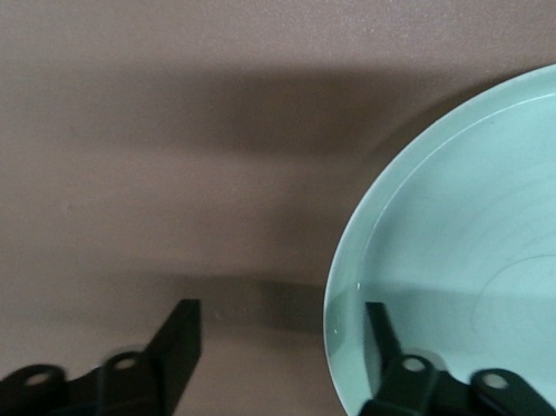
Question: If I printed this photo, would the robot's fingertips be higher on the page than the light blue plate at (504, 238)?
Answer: No

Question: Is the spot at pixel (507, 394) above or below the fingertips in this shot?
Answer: Below

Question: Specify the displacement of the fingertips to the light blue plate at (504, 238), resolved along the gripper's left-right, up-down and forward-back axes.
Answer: Right by 8.1 centimeters, up by 3.4 centimeters, back by 0.5 centimeters

